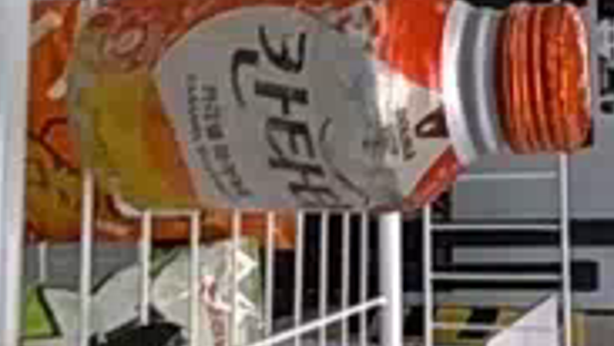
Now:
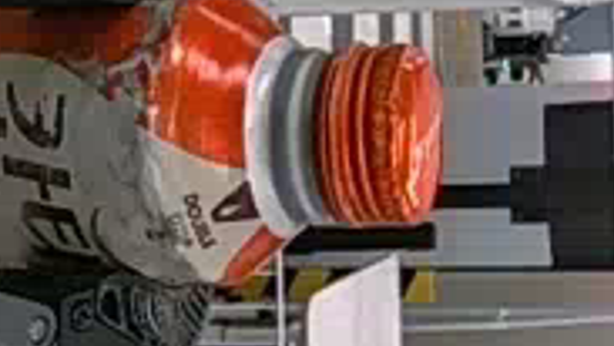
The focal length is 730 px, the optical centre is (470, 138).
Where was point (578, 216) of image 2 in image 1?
out of view
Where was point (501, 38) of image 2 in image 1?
out of view
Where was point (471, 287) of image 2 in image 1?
out of view
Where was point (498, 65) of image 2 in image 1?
out of view
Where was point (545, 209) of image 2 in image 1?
out of view
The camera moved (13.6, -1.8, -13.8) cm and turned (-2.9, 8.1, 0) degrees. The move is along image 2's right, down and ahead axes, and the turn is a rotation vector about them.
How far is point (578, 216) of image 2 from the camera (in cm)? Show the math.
Same point in image 1: out of view, so can't triangulate
Estimated depth ~ 144.4 cm
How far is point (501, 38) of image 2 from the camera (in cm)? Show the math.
Same point in image 1: out of view, so can't triangulate
Estimated depth ~ 850.5 cm
